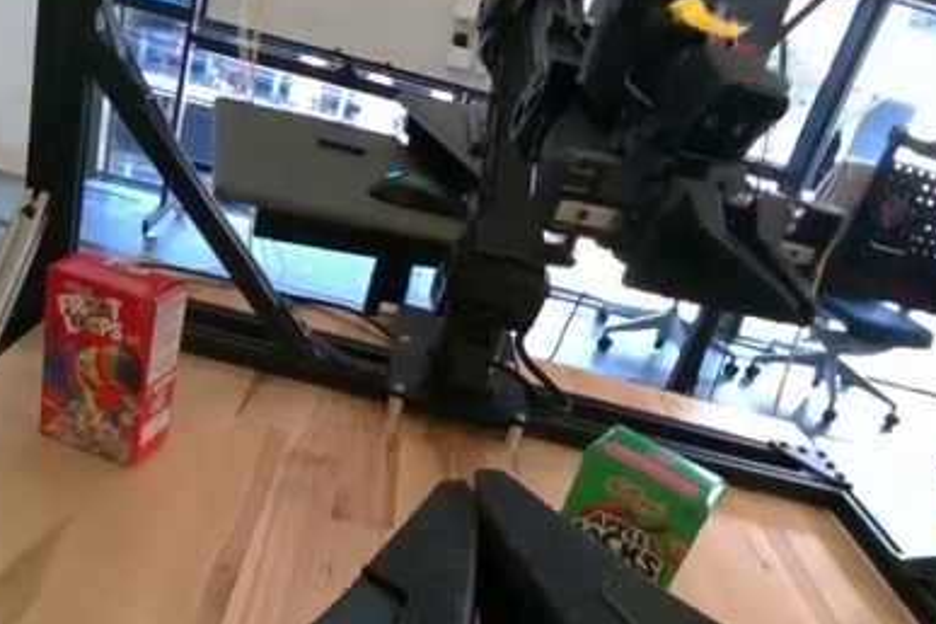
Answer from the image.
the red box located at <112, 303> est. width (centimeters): 8.0
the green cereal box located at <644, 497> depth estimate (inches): 16.9
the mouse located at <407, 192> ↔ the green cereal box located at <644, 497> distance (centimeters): 68.7
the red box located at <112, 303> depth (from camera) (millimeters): 472
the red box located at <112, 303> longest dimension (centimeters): 12.7
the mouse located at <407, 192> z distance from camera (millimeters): 1034
